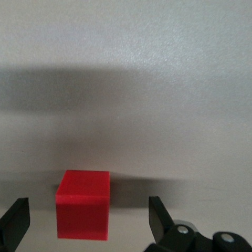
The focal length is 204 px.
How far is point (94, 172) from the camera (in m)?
0.16
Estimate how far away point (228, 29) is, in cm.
12.9
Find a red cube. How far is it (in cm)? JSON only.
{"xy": [82, 211], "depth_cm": 13.2}
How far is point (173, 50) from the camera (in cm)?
13.4
